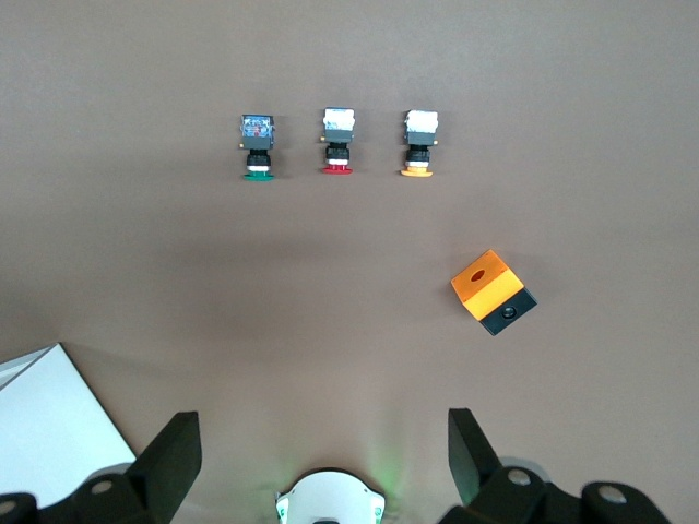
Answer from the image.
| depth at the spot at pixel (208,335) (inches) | 25 |
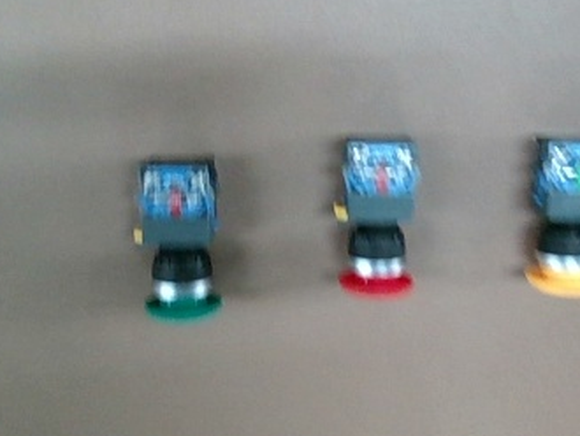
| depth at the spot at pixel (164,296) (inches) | 13 |
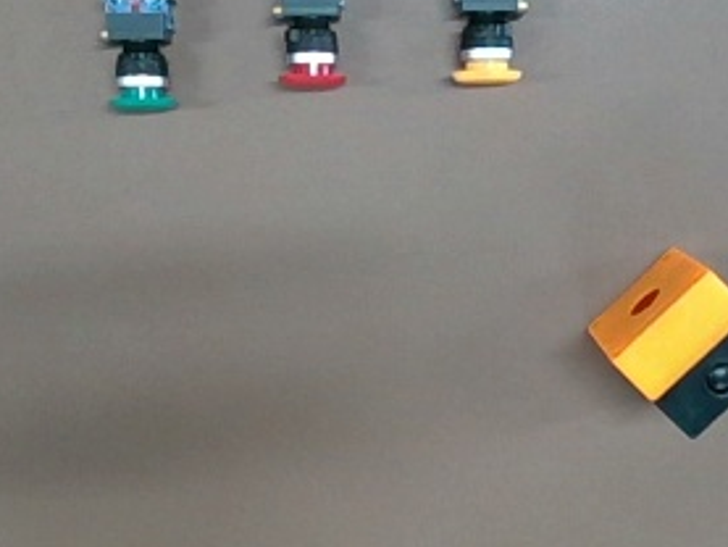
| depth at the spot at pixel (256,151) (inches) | 24 |
